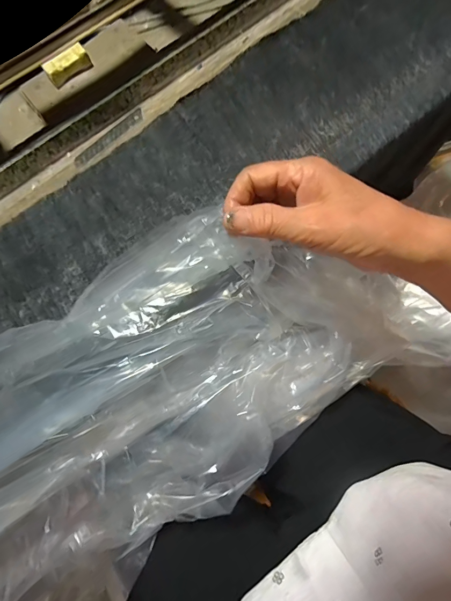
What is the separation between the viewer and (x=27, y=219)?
354 mm

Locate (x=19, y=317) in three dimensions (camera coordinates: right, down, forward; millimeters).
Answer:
(-198, 16, 328)

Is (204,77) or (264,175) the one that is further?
(204,77)

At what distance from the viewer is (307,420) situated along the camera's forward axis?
0.388m

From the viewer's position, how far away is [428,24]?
0.389m

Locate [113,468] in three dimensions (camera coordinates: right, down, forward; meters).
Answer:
(-0.131, 0.195, 0.395)

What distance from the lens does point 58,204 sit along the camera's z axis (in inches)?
14.06

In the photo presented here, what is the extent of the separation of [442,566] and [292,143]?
1.215 ft

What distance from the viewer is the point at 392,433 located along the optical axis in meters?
0.432

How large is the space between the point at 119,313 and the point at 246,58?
12.65 inches

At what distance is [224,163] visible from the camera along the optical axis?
1.177 feet

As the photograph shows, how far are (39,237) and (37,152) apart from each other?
0.297ft

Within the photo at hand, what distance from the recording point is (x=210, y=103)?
37.9 centimetres

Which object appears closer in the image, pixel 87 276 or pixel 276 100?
pixel 87 276

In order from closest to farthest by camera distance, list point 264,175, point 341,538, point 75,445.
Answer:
point 264,175, point 341,538, point 75,445

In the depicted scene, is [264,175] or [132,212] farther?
[132,212]

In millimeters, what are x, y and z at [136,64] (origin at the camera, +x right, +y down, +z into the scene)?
(-95, -252, 363)

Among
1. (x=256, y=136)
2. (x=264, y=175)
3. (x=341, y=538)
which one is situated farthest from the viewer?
(x=256, y=136)

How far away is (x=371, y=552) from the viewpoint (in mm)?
267

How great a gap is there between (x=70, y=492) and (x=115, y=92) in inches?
15.55

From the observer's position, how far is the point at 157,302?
0.319 metres

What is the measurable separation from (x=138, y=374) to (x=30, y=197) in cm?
23.0

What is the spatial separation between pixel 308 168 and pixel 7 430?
33.0cm
